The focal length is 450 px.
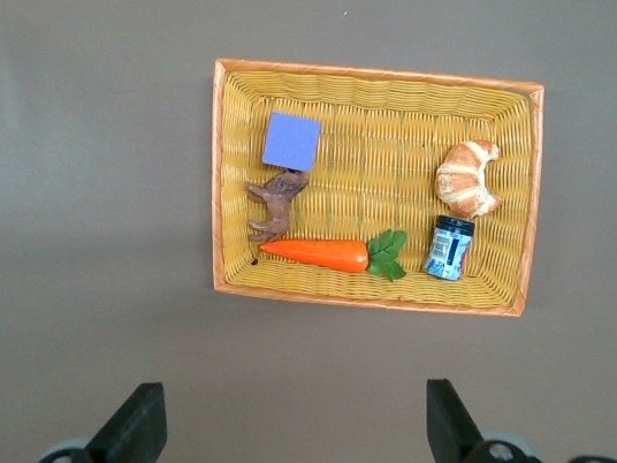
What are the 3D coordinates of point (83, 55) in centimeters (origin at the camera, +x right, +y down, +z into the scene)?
(-30.0, -23.4, 59.9)

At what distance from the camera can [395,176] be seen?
23.31 inches

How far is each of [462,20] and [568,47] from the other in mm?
144

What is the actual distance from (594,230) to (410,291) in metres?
0.27

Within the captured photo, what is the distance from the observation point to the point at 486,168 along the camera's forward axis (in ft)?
1.90

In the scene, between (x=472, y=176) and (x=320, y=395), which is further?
(x=320, y=395)

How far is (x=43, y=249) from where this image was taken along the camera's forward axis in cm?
63.4

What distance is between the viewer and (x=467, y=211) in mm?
555

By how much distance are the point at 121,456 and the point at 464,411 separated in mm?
94

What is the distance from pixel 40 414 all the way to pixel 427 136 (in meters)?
0.68

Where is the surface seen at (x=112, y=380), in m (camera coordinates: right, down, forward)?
(-0.282, 0.214, 0.651)

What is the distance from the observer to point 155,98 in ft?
1.97

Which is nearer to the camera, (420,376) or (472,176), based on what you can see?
(472,176)

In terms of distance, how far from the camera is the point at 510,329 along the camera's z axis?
61.2 cm

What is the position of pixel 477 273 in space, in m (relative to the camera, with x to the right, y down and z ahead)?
(0.232, 0.058, 0.603)

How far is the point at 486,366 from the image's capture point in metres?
0.62

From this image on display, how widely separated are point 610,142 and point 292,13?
0.46 m

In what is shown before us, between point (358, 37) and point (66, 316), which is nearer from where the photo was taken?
point (358, 37)

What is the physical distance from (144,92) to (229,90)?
0.453 feet

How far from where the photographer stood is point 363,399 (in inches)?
24.98

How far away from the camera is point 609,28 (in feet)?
1.82
